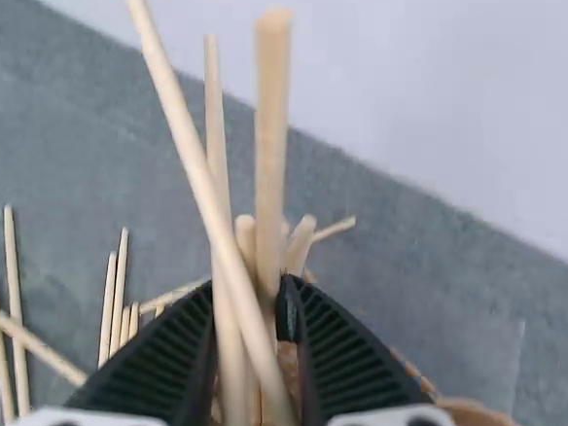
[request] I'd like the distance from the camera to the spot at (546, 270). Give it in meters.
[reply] around 0.437 m
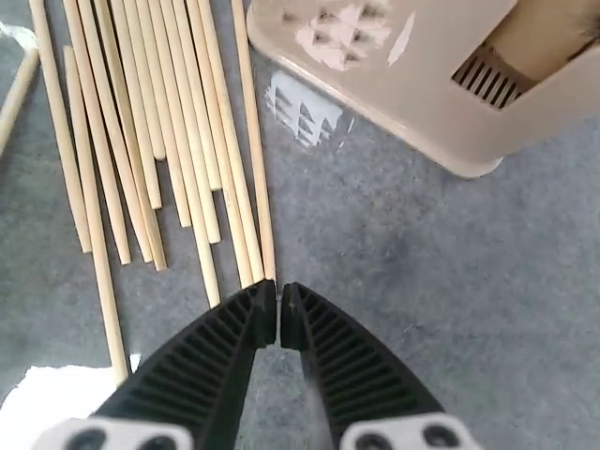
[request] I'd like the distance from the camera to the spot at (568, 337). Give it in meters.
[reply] around 0.207 m
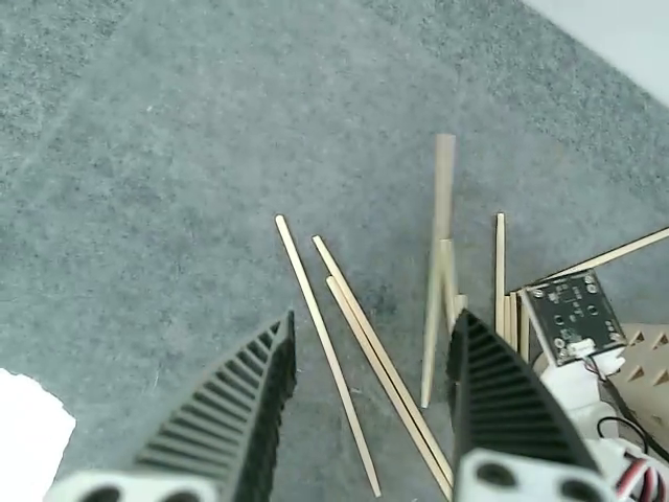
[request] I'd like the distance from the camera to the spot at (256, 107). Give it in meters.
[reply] around 0.309 m
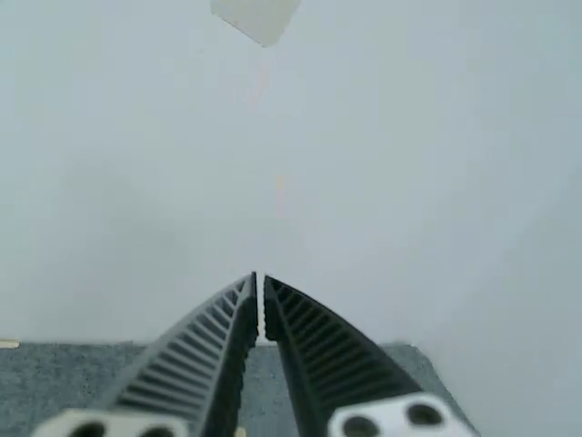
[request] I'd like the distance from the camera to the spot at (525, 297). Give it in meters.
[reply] around 0.599 m
